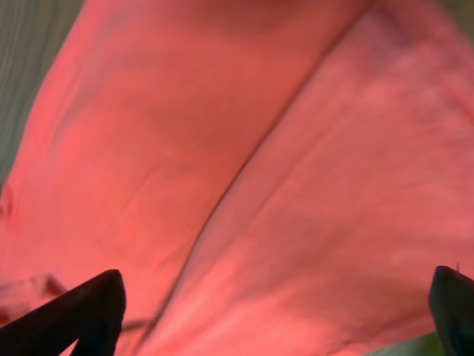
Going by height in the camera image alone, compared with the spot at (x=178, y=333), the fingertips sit higher.
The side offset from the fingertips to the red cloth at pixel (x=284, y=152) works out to 0.6 cm right.
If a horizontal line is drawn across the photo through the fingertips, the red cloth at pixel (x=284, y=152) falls above it.
